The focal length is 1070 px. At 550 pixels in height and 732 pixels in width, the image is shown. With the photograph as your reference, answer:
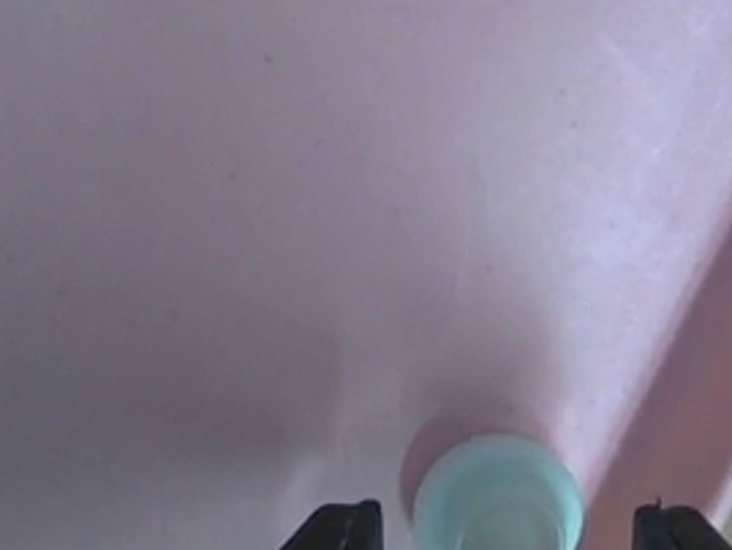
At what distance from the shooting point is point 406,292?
0.107 metres

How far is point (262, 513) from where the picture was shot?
0.113m

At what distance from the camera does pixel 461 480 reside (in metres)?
0.111

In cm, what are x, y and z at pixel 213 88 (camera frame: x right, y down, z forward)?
(-1.4, -1.7, 9.9)

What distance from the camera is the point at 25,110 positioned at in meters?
0.099

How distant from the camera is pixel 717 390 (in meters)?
0.107

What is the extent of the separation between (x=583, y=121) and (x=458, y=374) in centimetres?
2.9

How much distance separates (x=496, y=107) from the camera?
0.102m

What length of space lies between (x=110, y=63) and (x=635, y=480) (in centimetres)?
6.7

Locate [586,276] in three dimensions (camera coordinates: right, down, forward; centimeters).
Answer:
(2.3, 0.0, 10.8)

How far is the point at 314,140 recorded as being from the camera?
10.2cm

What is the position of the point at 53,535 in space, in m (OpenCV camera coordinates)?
(-0.030, 0.025, 0.112)

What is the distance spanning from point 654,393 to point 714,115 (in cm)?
3.0

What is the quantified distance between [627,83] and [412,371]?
0.036 m

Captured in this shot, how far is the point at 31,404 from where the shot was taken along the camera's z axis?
107 mm

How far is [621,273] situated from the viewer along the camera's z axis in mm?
109

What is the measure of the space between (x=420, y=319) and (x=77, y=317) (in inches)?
1.29
